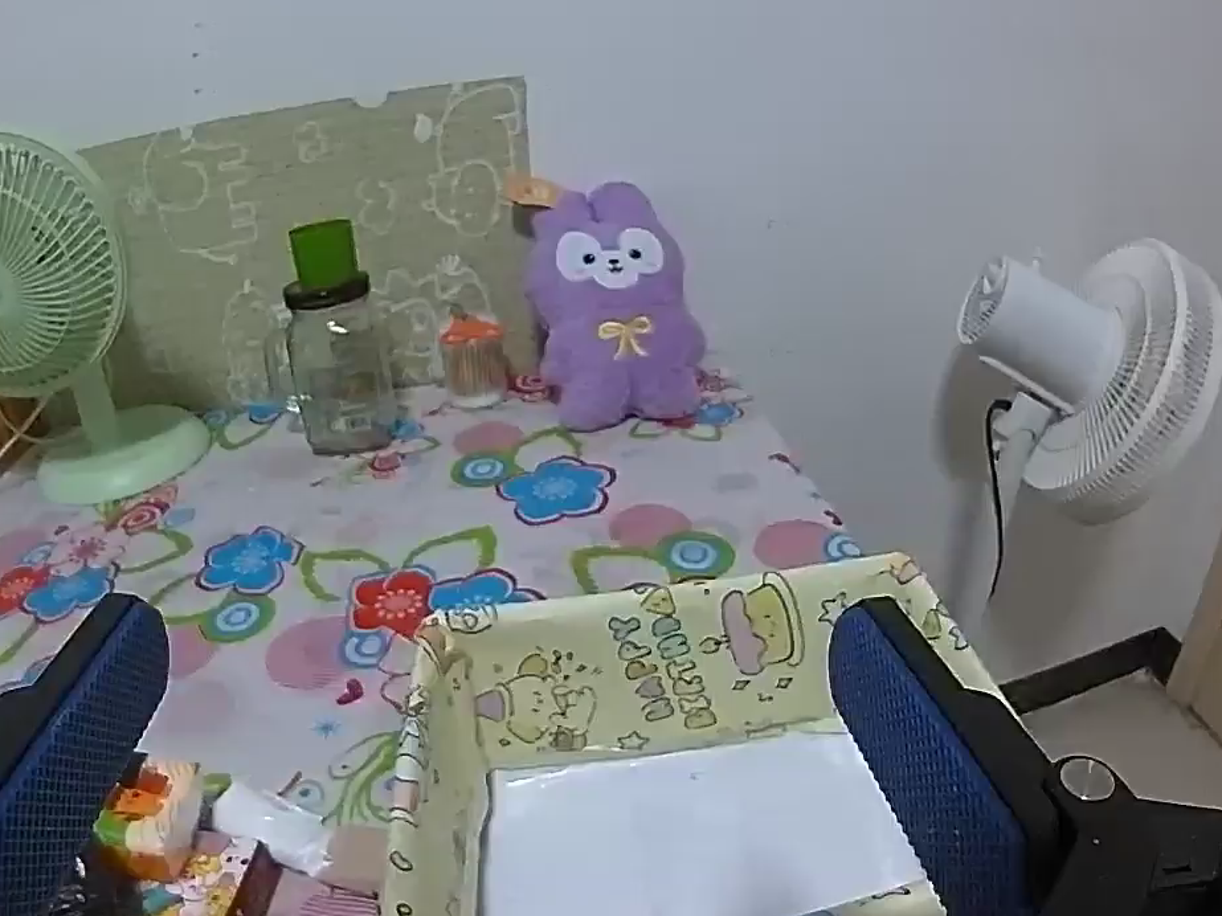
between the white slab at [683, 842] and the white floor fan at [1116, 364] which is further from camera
The white floor fan is deeper.

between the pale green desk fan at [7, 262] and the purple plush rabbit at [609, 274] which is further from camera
The purple plush rabbit is deeper.

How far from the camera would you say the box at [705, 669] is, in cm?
Around 29.9 cm.

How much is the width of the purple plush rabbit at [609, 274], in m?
Something like 0.119 m.

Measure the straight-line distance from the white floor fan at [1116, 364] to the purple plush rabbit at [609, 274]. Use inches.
About 19.1 in.

